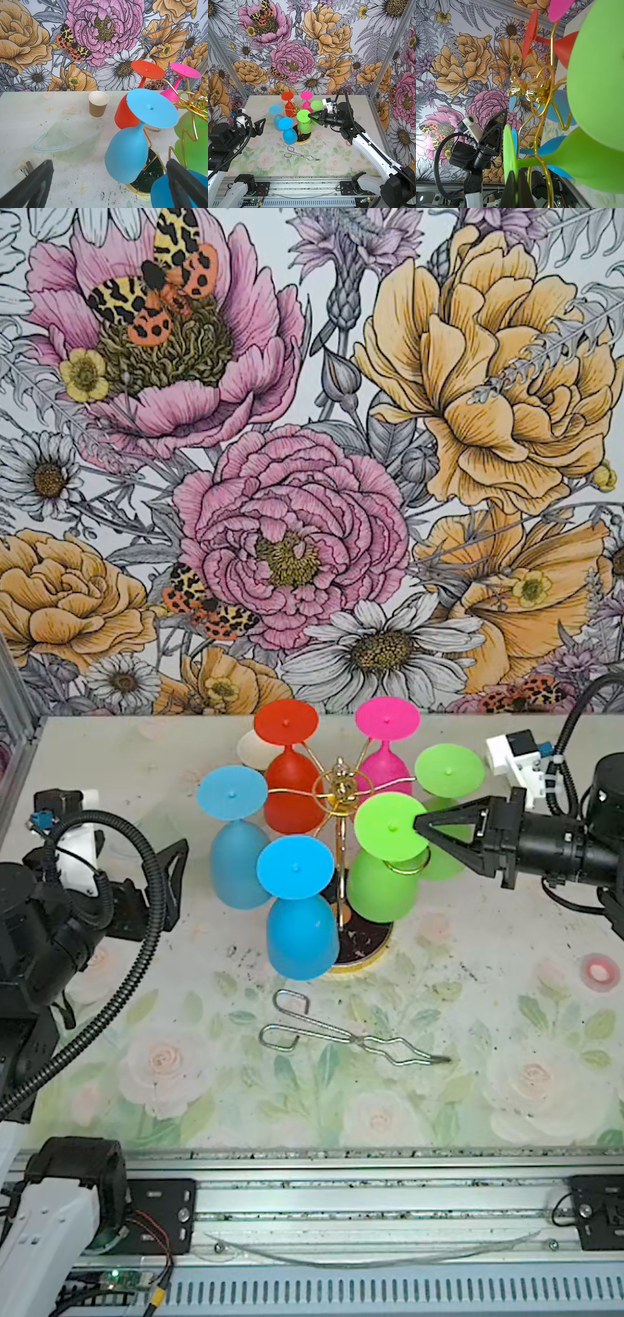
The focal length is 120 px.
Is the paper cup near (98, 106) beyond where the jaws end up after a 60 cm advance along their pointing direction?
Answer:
no
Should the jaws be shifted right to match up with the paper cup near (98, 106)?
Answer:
no
